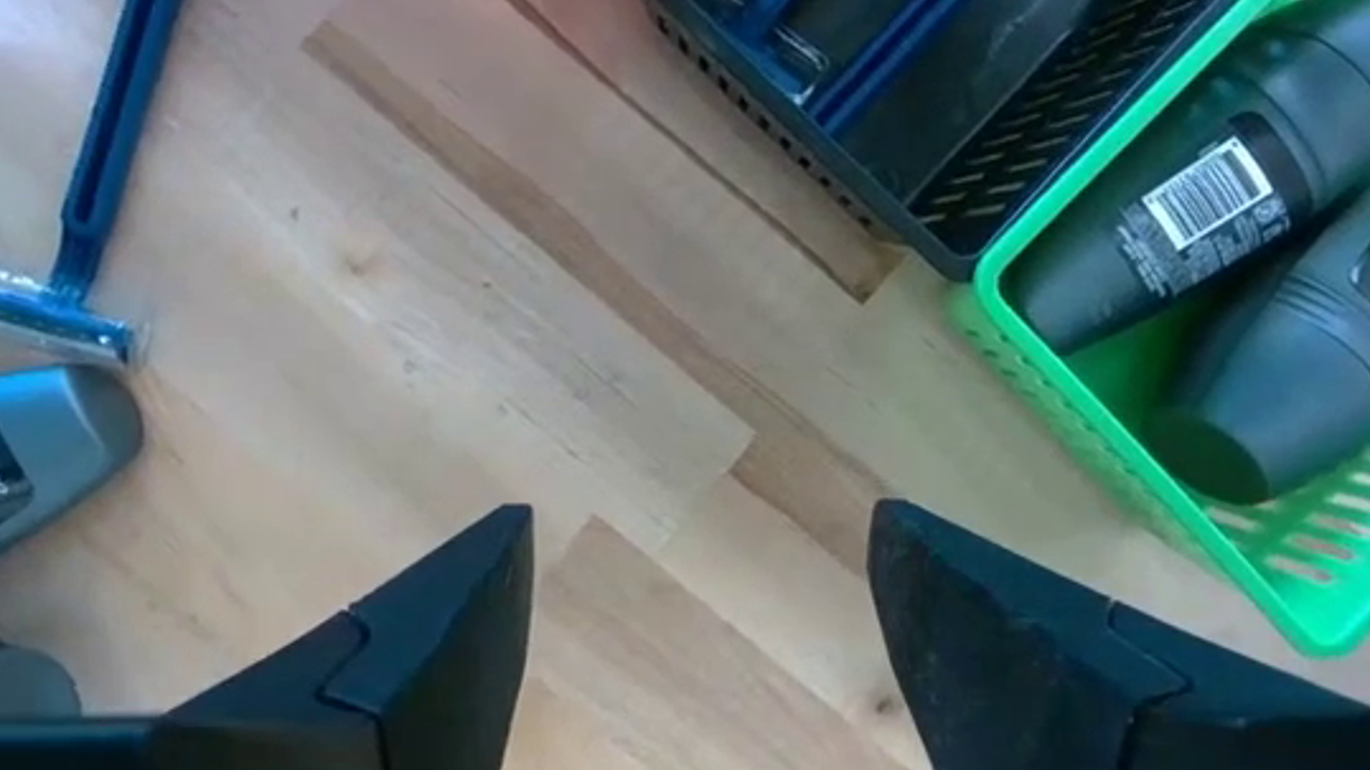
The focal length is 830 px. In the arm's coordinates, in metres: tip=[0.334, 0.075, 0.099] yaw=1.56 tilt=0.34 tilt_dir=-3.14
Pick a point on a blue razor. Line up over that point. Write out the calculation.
Blue razor: at (26, 308)
Going straight down, the gripper lands at: (684, 471)
Offset right in the picture ≈ -0.161 m
Offset up in the picture ≈ 0.039 m
Picture right, in the arm's axes = (cos(yaw), sin(yaw)) = (cos(1.56), sin(1.56)) = (0.011, 1.000)
Picture up, in the arm's axes = (-sin(yaw), cos(yaw)) = (-1.000, 0.011)
Move = offset right · picture right + offset up · picture up = -0.161 · (0.011, 1.000) + 0.039 · (-1.000, 0.011) = (-0.041, -0.161) m
Goal = tip + move = (0.334, 0.075) + (-0.041, -0.161) = (0.293, -0.086) m
Length of the move = √((-0.041)² + (-0.161)²) = 0.166 m
Already lined up (within 0.02 m)? 0.166 ≥ 0.02, so no
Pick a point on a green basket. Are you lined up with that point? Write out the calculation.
Green basket: at (1325, 552)
Going straight down, the gripper lands at: (684, 471)
Offset right in the picture ≈ 0.143 m
Offset up in the picture ≈ -0.014 m
Picture right, in the arm's axes = (cos(yaw), sin(yaw)) = (cos(1.56), sin(1.56)) = (0.011, 1.000)
Picture up, in the arm's axes = (-sin(yaw), cos(yaw)) = (-1.000, 0.011)
Move = offset right · picture right + offset up · picture up = 0.143 · (0.011, 1.000) + (-0.014) · (-1.000, 0.011) = (0.016, 0.143) m
Goal = tip + move = (0.334, 0.075) + (0.016, 0.143) = (0.350, 0.218) m
Length of the move = √(0.016² + 0.143²) = 0.144 m
Lined up (within 0.02 m)? 0.144 ≥ 0.02, so no
